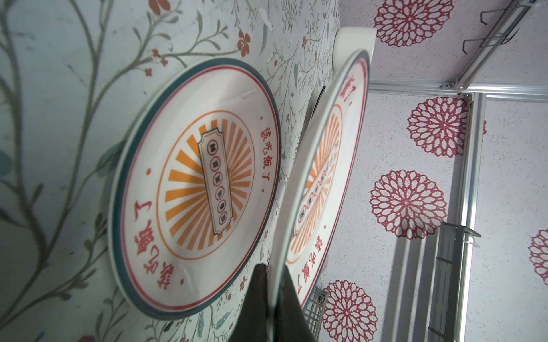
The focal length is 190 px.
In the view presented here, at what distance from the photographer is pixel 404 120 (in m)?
0.69

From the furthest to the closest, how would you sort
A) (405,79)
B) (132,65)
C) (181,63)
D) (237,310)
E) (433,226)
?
(405,79) > (433,226) > (237,310) > (181,63) > (132,65)

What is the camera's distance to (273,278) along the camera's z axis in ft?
0.24

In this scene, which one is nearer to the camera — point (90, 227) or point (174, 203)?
point (90, 227)

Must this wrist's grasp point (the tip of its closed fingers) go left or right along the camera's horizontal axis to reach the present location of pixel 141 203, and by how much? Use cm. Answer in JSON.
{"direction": "left", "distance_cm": 6.3}

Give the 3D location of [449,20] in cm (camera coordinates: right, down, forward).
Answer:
(44.9, -34.5, 48.3)

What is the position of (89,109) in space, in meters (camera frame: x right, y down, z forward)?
(-0.076, -0.022, 0.079)

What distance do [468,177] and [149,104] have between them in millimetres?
791

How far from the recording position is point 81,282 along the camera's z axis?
0.285 feet

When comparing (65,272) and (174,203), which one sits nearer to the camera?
(65,272)

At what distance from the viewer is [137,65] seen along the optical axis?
3.66 inches

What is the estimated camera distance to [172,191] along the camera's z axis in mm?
117

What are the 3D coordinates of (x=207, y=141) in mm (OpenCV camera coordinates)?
(-46, -17, 138)

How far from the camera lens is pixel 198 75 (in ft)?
0.36

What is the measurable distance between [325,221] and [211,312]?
146 millimetres

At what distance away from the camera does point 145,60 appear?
9.6cm

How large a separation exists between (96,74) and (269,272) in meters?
0.10

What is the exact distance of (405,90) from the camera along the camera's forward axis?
27.31 inches

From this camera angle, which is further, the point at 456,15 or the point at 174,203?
the point at 456,15

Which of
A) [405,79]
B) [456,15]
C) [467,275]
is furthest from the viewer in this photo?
[405,79]

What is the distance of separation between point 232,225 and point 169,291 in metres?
0.07

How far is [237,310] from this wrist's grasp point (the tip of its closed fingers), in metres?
0.21

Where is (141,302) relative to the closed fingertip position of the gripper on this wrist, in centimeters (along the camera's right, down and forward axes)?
(-6.5, 1.5, 0.3)

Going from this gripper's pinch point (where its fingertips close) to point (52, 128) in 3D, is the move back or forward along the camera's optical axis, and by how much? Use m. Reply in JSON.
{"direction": "back", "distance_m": 0.023}

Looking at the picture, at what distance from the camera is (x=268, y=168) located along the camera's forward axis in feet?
0.75

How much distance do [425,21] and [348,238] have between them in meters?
0.62

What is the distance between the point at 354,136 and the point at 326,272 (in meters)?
0.60
